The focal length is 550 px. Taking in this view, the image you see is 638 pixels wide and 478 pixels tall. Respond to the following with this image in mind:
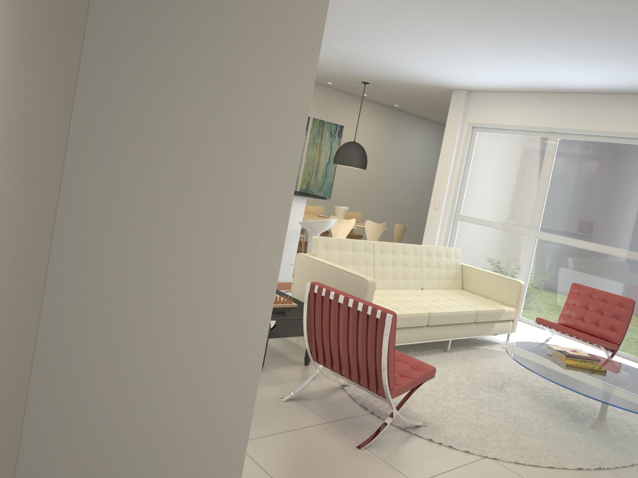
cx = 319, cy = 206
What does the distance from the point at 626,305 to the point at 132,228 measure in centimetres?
575

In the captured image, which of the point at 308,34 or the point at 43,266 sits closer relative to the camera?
the point at 43,266

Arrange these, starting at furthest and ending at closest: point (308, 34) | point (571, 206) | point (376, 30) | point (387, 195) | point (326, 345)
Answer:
point (387, 195)
point (571, 206)
point (376, 30)
point (326, 345)
point (308, 34)

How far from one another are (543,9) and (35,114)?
4.15 m

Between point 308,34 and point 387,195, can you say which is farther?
point 387,195

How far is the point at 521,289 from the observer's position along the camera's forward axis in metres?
6.13

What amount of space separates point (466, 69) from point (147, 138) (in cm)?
626

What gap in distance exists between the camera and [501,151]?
8158mm

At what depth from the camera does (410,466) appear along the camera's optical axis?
122 inches

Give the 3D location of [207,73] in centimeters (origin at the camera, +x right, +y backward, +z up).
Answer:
(-35, -175, 42)

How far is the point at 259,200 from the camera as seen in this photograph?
1.96 metres

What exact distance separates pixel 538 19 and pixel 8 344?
473 cm

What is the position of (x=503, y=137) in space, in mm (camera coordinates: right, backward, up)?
(2724, -8161, 1025)

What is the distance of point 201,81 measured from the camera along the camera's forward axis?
1743 mm

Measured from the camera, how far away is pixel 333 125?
1101 centimetres

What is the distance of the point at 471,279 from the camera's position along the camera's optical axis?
21.6 feet

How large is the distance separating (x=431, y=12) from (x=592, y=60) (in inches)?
75.0

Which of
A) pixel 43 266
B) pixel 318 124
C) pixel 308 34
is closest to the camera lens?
pixel 43 266

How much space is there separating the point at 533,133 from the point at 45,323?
24.4 feet

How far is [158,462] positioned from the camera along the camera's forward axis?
188 centimetres

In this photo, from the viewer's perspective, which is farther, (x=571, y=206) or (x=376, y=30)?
(x=571, y=206)

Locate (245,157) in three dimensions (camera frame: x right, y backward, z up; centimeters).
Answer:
(-25, -189, 17)

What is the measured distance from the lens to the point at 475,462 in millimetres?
3290
